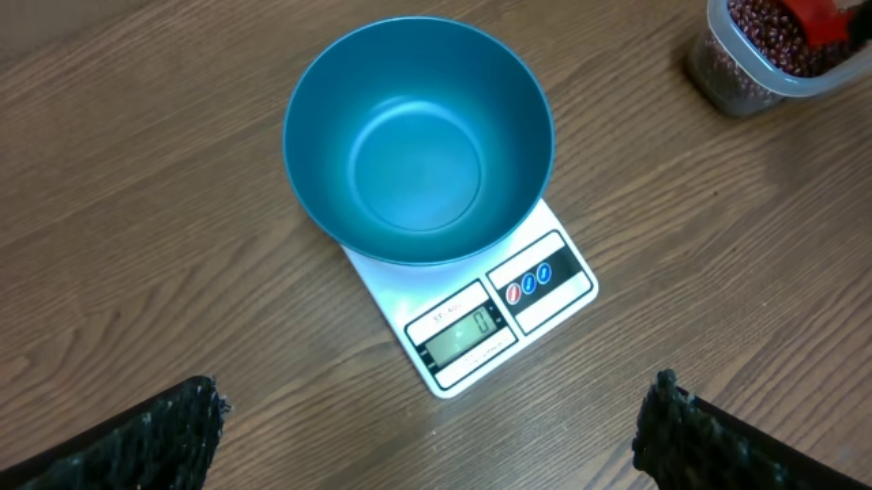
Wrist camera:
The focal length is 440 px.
Operator: Is the scale seen at 470,308 less than 5 inches from the gripper's fingertips? (Y/N)
Robot: N.
Operator: Do you know how far the fingertips are from the blue bowl seen at 418,124? Roughly is fine.
Robot: 11 inches.
